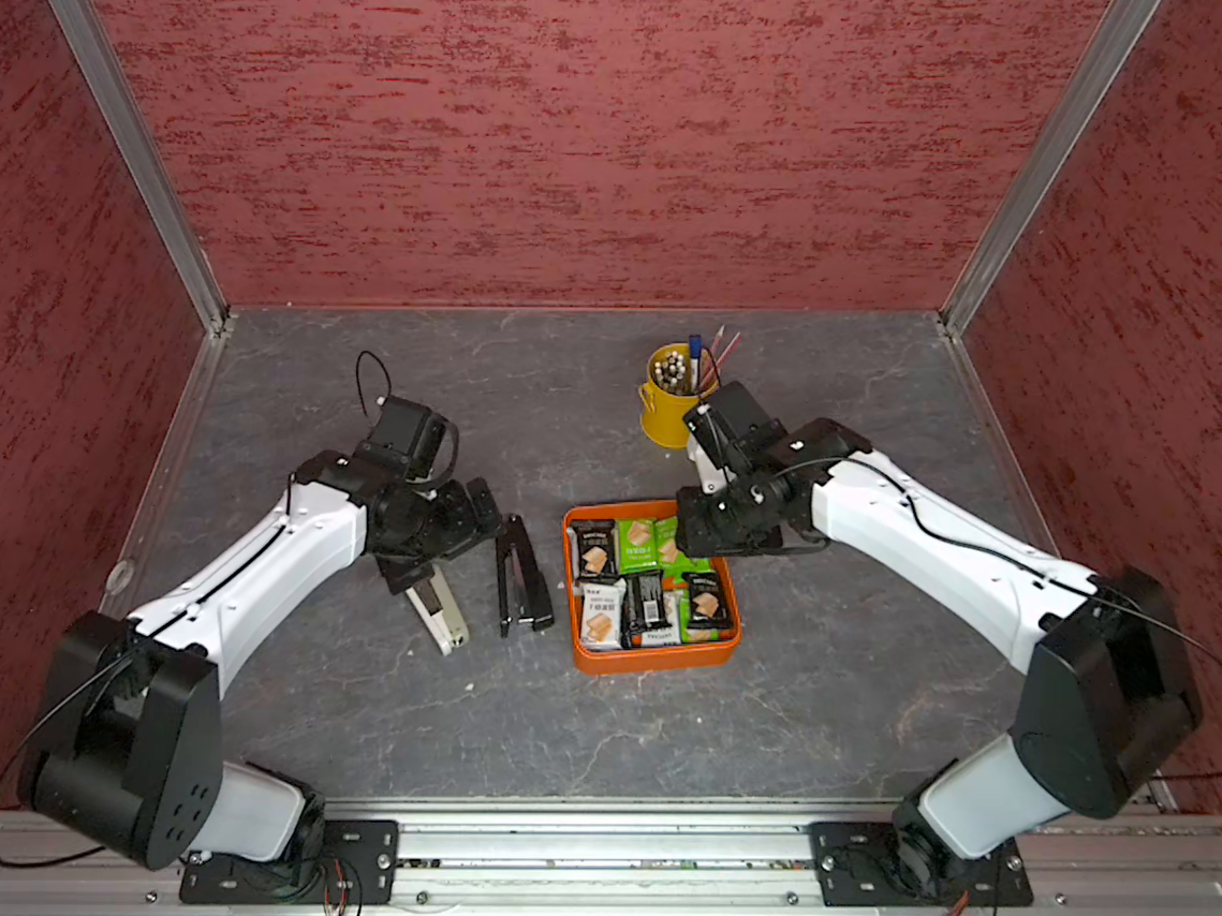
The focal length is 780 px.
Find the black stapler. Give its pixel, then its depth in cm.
(524, 600), 90.8 cm
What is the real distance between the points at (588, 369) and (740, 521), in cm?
48.4
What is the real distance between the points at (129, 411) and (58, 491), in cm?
17.6
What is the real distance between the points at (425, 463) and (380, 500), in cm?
10.1
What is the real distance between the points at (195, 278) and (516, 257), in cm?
49.4
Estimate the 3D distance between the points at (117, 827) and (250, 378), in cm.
80.7
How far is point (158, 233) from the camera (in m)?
1.11
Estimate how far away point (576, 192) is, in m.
1.10
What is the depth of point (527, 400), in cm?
113.0
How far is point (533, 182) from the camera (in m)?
1.09
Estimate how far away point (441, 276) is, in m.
1.23
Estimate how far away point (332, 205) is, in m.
1.12
